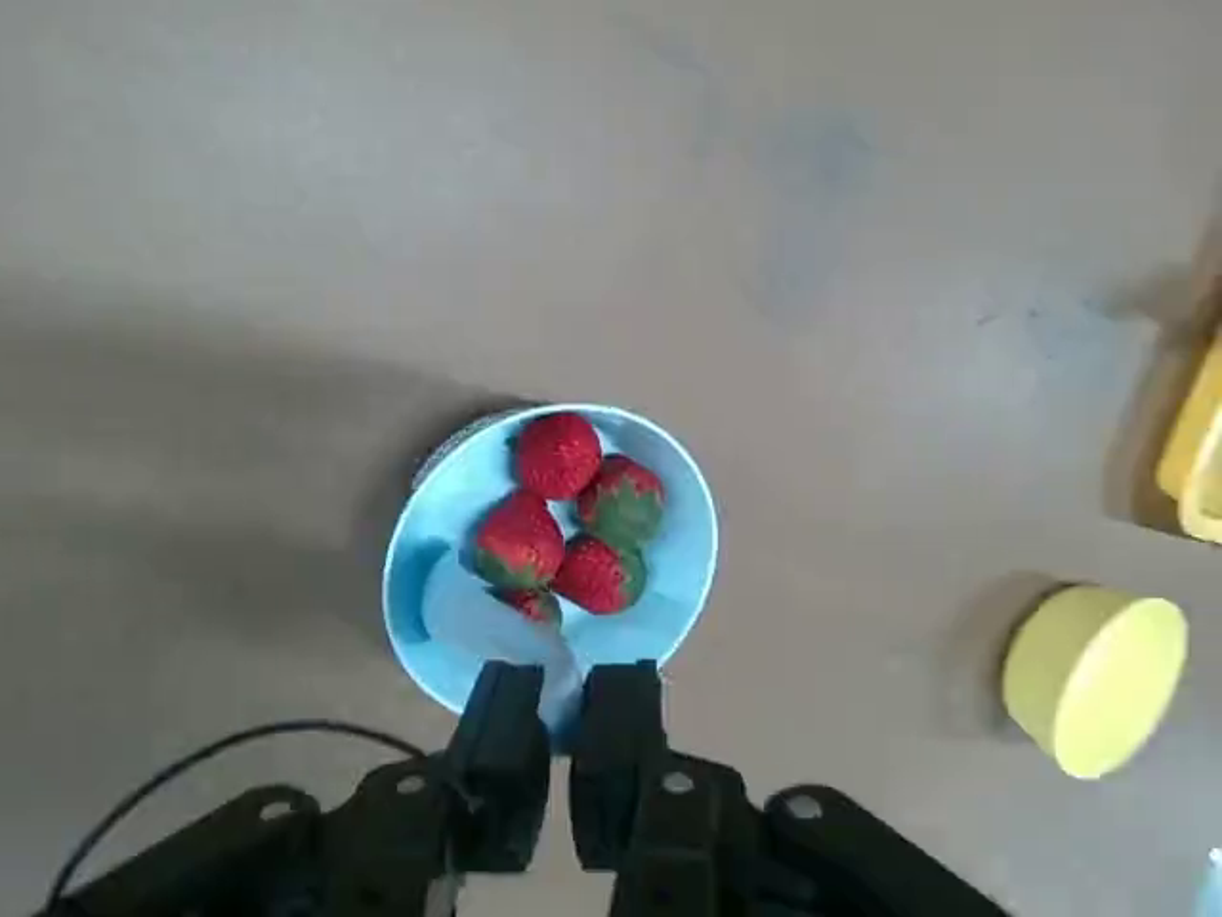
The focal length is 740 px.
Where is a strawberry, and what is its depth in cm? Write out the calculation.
Location: (558, 453)
Edges: (558, 413), (558, 499)
Size in the image = 499 − 413 = 86 px
Actual size ≈ 3.0 cm
Distance from the camera = focal length × actual size / size in the image = 740 × 3.0 / 86 = 25.8 cm
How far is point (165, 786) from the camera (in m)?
0.263
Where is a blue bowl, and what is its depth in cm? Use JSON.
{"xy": [464, 476], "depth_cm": 26.4}
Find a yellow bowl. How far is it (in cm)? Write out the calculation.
Location: (1104, 698)
Edges: (1050, 754), (1129, 597)
Size in the image = √((1129 − 1050)² + (754 − 597)²) = 176 px
Actual size ≈ 10.1 cm
Distance from the camera = focal length × actual size / size in the image = 740 × 10.1 / 176 = 42.5 cm
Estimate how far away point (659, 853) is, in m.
0.089
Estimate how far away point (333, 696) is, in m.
0.280
